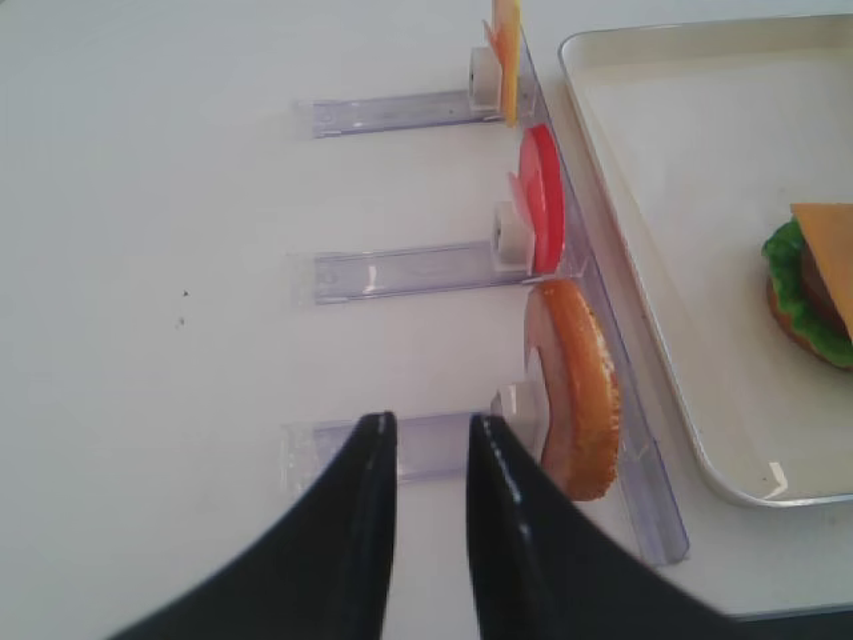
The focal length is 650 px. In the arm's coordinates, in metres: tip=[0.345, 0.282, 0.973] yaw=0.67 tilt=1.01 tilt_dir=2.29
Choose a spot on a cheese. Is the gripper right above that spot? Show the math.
Cheese: pixel (824, 223)
Where the gripper would land: (461, 622)
Offset right in the image ≈ 0.184 m
Offset up in the image ≈ 0.166 m
Image right, in the arm's axes = (cos(yaw), sin(yaw)) = (cos(0.67), sin(0.67)) = (0.784, 0.621)
Image up, in the arm's axes = (-sin(yaw), cos(yaw)) = (-0.621, 0.784)
Move = offset right × image right + offset up × image up = 0.184 × (0.784, 0.621) + 0.166 × (-0.621, 0.784) = (0.041, 0.244) m
Target = tip + move = (0.345, 0.282) + (0.041, 0.244) = (0.386, 0.526) m
Length of the move = √(0.041² + 0.244²) = 0.247 m
Lined up (within 0.02 m)? 0.247 ≥ 0.02, so no
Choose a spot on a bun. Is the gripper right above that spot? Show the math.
Bun: pixel (561, 326)
Where the gripper would land: (461, 622)
Offset right in the image ≈ 0.041 m
Offset up in the image ≈ 0.079 m
Image right, in the arm's axes = (cos(yaw), sin(yaw)) = (cos(0.67), sin(0.67)) = (0.784, 0.621)
Image up, in the arm's axes = (-sin(yaw), cos(yaw)) = (-0.621, 0.784)
Move = offset right × image right + offset up × image up = 0.041 × (0.784, 0.621) + 0.079 × (-0.621, 0.784) = (-0.017, 0.087) m
Target = tip + move = (0.345, 0.282) + (-0.017, 0.087) = (0.328, 0.369) m
Length of the move = √((-0.017)² + 0.087²) = 0.089 m
Lined up (within 0.02 m)? 0.089 ≥ 0.02, so no
